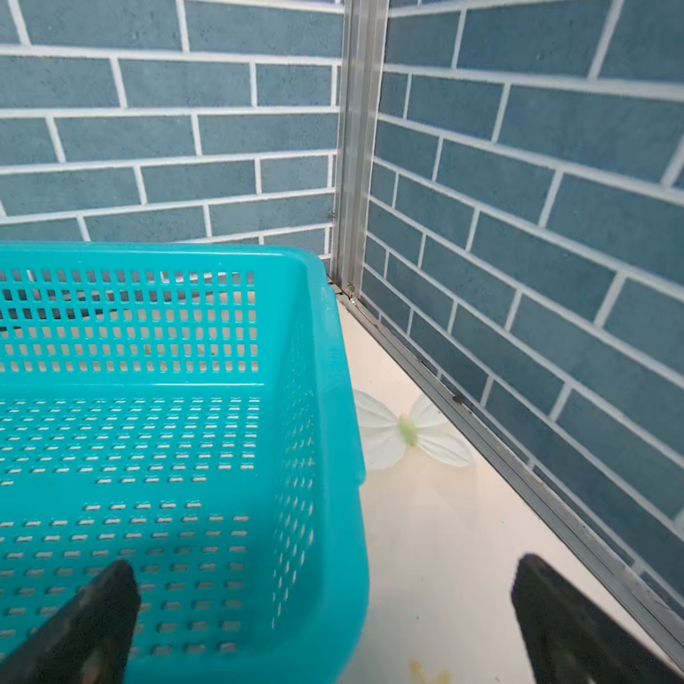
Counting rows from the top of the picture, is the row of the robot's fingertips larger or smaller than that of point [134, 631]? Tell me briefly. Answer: The row number is smaller for the robot's fingertips.
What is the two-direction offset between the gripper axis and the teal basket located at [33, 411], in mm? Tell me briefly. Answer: Go 219 mm left and 85 mm down.
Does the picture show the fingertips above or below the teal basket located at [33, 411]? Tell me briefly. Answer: The fingertips appear below the teal basket located at [33, 411] in the picture.
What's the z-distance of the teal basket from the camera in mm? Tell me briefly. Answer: It's 299 mm away.
